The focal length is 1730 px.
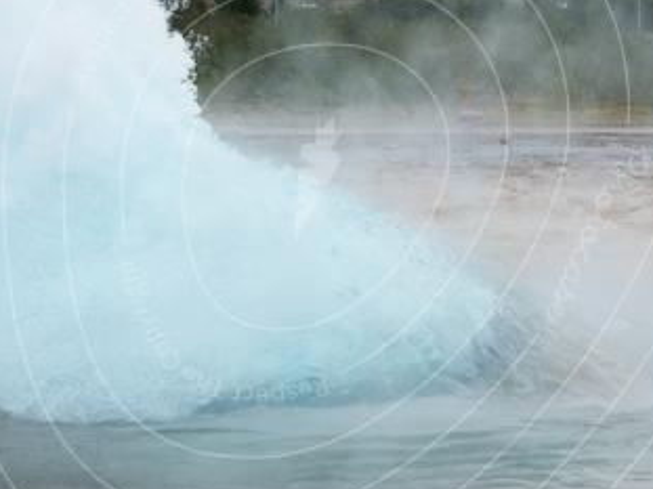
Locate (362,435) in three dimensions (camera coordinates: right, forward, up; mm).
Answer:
(255, 12392, -1365)

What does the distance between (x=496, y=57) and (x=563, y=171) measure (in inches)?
582

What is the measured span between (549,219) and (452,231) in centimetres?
214

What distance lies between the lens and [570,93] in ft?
134

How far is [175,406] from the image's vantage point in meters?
12.8

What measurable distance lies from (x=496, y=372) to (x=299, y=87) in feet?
78.6

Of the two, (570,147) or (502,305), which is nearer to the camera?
(502,305)

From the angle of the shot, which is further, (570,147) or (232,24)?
(232,24)

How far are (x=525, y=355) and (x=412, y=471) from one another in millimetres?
2942

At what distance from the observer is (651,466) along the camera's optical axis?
11772 millimetres

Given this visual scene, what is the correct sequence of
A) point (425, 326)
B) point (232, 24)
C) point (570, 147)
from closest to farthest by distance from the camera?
point (425, 326)
point (570, 147)
point (232, 24)

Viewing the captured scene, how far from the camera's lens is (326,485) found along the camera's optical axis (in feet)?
37.1

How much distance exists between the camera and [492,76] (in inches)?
1591

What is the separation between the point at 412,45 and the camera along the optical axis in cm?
4293

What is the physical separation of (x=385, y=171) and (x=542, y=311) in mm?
11841

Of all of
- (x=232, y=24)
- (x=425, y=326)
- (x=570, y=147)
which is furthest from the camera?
(x=232, y=24)

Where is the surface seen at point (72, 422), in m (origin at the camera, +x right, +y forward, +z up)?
(-1.84, 12.56, -1.29)

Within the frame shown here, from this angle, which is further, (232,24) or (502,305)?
(232,24)

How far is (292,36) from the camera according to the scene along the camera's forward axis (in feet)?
137

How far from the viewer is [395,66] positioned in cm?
3909

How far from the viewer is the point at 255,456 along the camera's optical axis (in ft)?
39.1

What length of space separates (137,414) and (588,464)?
3.29 metres

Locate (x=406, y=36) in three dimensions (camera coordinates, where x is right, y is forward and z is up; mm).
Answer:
(2002, 43489, 5218)
